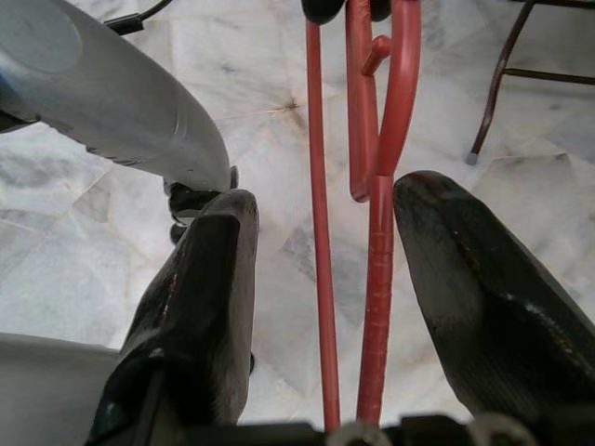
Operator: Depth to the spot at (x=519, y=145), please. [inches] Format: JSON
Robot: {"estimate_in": 35.1}
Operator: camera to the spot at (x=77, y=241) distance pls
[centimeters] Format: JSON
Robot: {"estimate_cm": 82.0}
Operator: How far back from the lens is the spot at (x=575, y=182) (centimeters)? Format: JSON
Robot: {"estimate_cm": 86.5}
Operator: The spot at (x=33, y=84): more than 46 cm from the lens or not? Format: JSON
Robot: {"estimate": false}
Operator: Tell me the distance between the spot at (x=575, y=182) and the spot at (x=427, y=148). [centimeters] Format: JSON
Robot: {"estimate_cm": 34.7}
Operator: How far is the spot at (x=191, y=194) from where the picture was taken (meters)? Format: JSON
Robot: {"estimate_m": 0.434}
